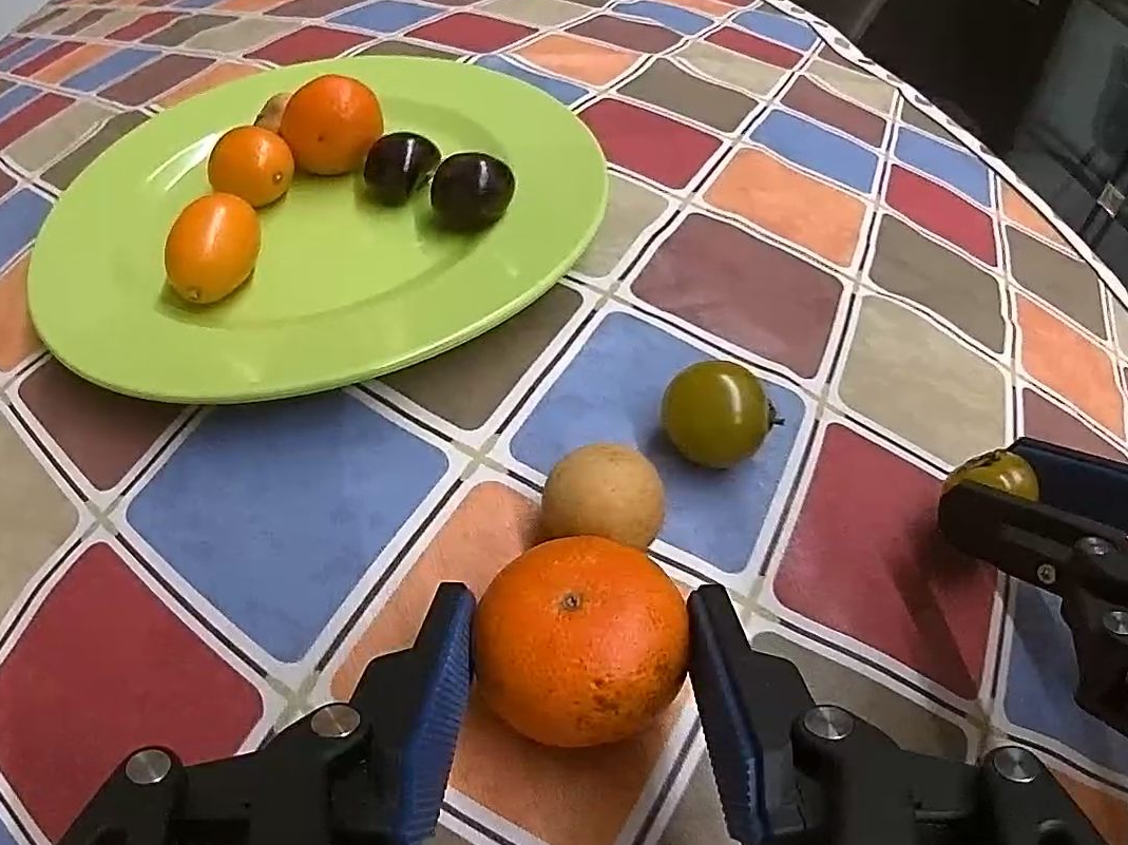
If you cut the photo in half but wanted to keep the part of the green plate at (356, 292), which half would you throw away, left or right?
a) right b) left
a) right
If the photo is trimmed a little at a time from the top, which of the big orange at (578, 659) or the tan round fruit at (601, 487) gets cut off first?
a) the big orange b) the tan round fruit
b) the tan round fruit
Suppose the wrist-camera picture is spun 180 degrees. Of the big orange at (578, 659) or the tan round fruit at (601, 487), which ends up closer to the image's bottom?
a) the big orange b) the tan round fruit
b) the tan round fruit
